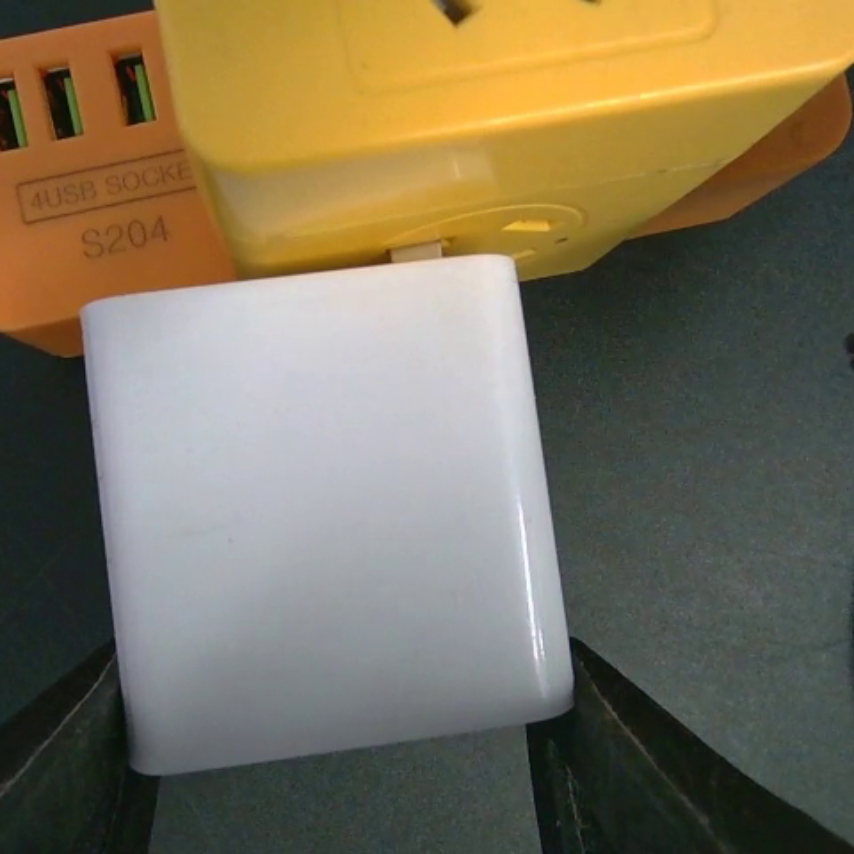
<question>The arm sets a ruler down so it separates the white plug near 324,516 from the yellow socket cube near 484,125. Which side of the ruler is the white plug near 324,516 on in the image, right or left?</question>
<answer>left</answer>
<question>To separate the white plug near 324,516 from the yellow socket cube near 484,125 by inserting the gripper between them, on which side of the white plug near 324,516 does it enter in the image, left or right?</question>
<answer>right</answer>
